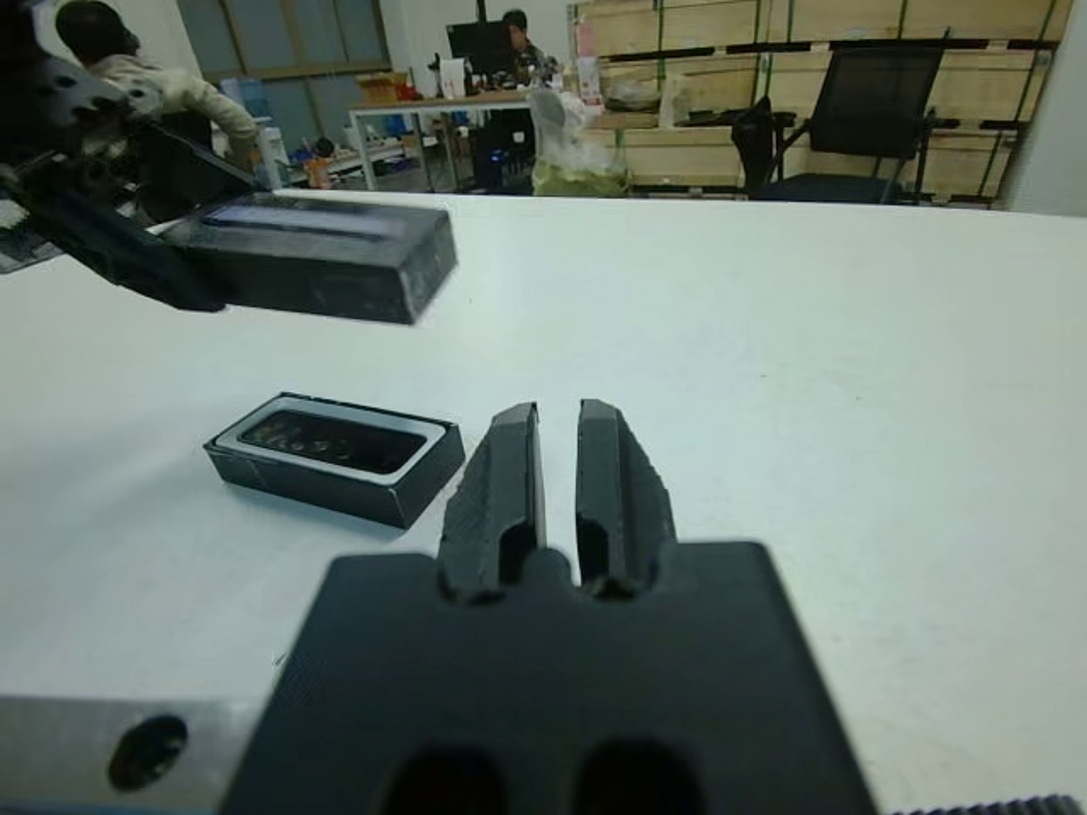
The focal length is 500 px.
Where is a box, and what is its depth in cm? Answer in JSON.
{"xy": [364, 462], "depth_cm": 20.6}
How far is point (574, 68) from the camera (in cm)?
261.5
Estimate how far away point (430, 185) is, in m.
3.851
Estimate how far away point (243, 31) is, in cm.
340.0
